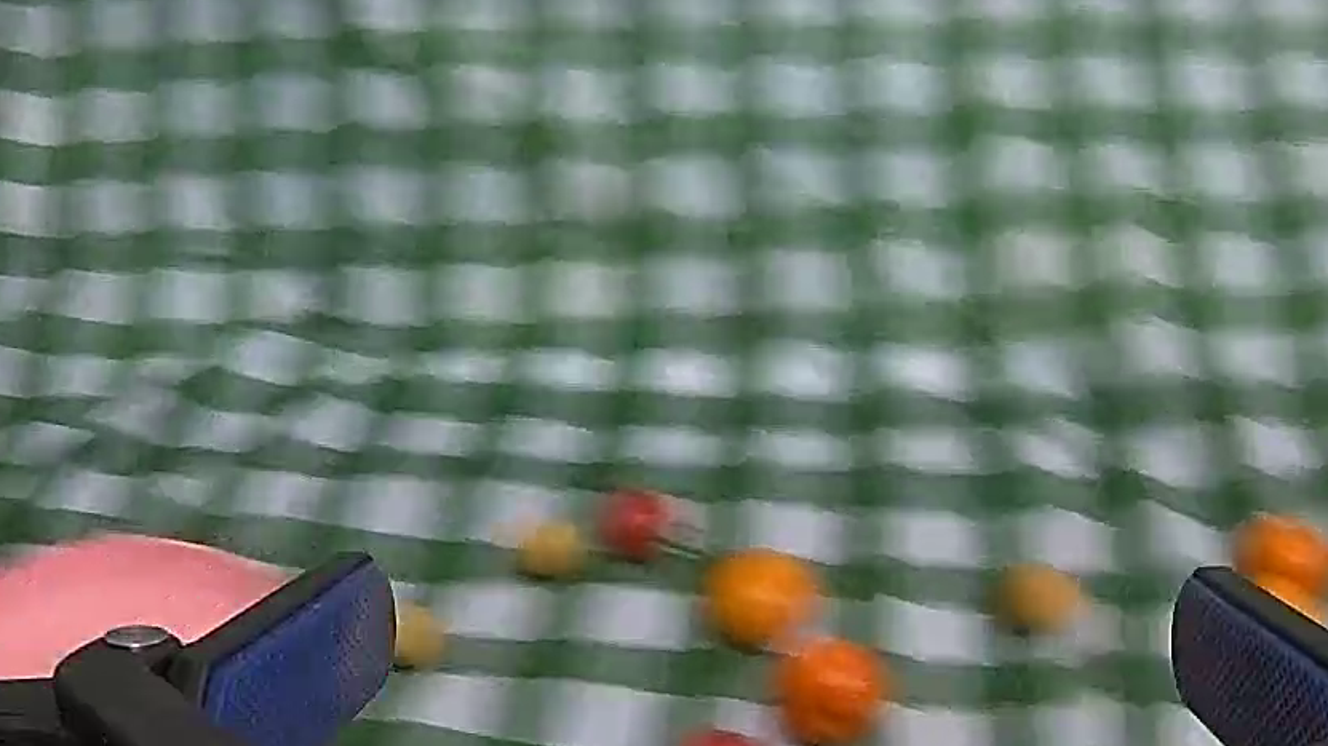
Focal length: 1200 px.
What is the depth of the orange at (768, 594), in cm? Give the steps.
Physical size: about 4.3 cm
Edges: (706, 610), (813, 583)
Size in the image = sqrt((813 - 706)^2 + (610 - 583)^2) = 110 px
Distance from the camera = focal length * physical size / size in the image = 1200 * 4.3 / 110 = 46.9 cm
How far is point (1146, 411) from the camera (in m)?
0.557
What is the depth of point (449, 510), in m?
0.530
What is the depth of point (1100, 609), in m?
0.464
